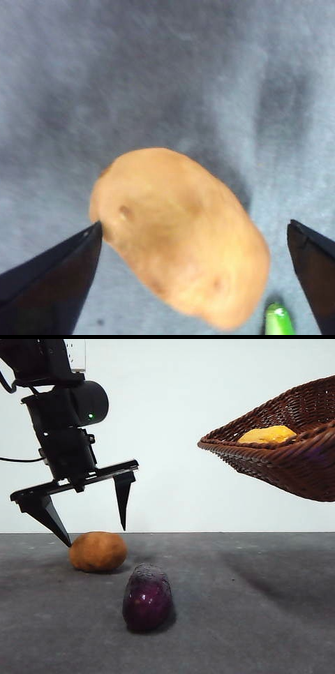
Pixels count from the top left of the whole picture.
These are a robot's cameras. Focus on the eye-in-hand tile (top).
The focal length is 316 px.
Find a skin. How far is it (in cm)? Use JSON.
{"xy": [180, 237], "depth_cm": 12.5}
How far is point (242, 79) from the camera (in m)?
0.184
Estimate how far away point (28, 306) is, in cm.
8.3
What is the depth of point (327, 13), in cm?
19.6
